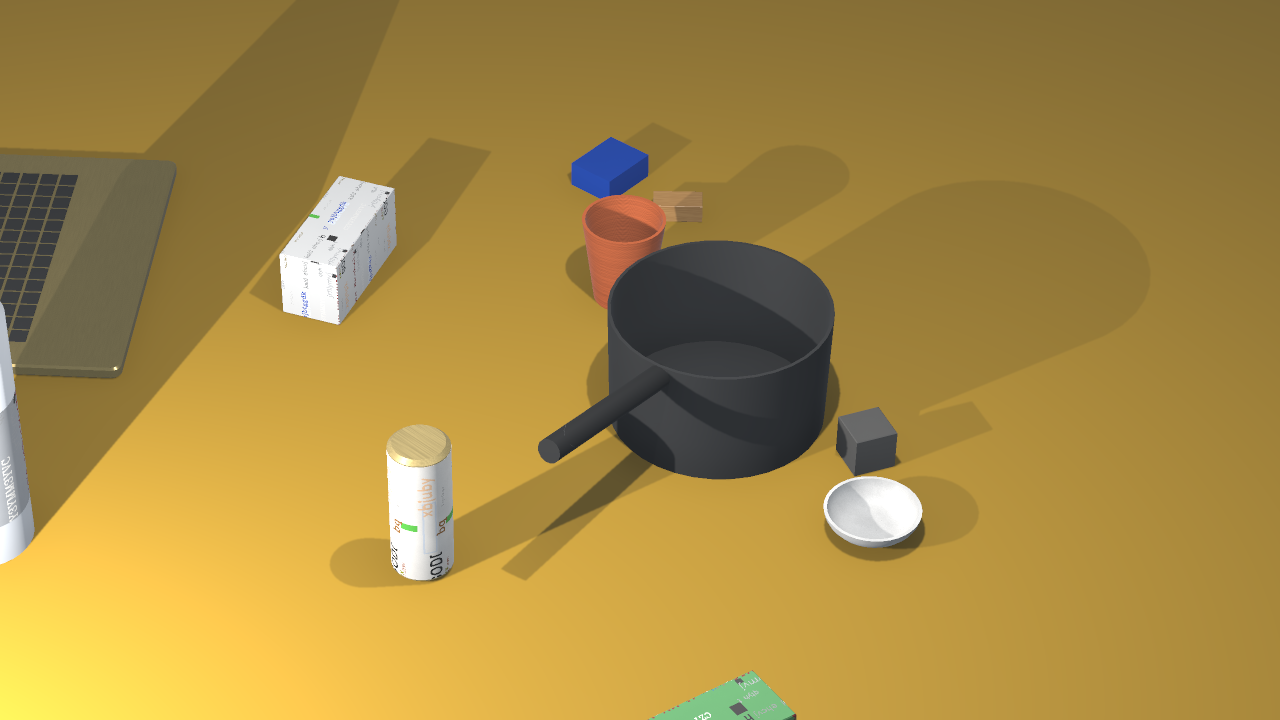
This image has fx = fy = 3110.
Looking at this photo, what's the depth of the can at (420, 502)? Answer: 2.56 metres.
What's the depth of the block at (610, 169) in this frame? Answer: 3.05 metres.
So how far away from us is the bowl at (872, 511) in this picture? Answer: 2.69 metres.
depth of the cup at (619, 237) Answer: 2.93 metres.
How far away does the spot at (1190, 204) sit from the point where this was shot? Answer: 3.06 metres.
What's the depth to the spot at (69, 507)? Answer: 2.68 metres.
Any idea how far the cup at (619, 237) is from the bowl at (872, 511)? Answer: 0.41 metres.
